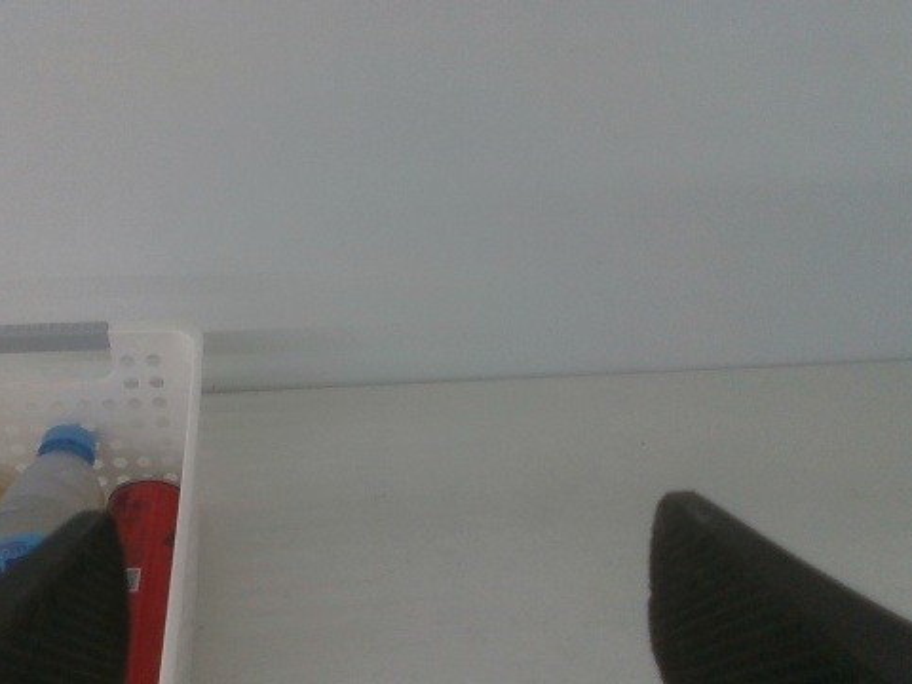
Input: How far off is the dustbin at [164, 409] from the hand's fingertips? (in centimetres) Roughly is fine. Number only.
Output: 44
